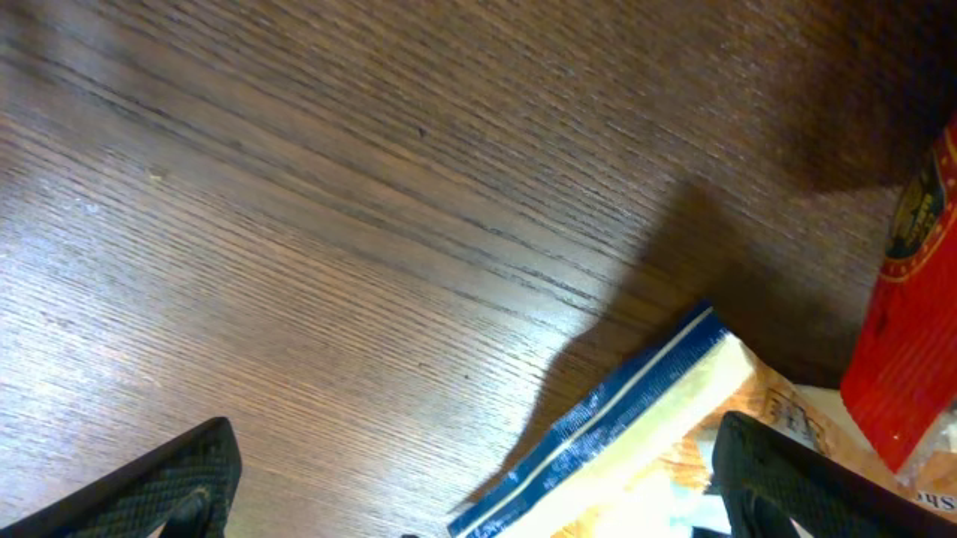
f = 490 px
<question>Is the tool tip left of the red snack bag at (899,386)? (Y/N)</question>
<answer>Y</answer>
